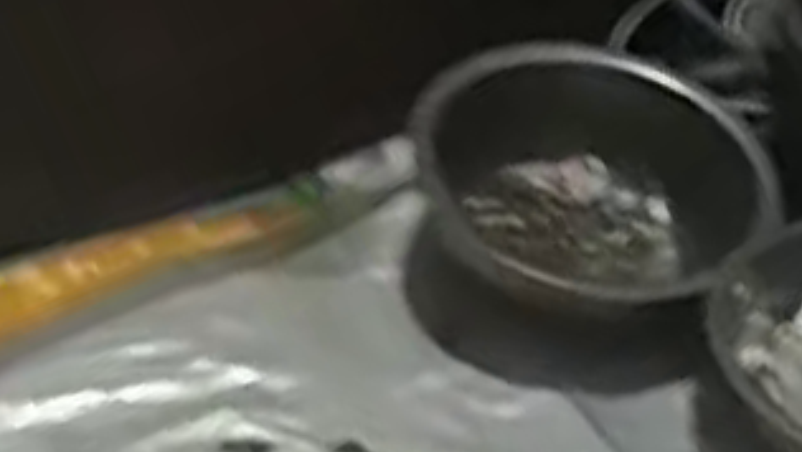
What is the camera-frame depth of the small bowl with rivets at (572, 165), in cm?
70.0
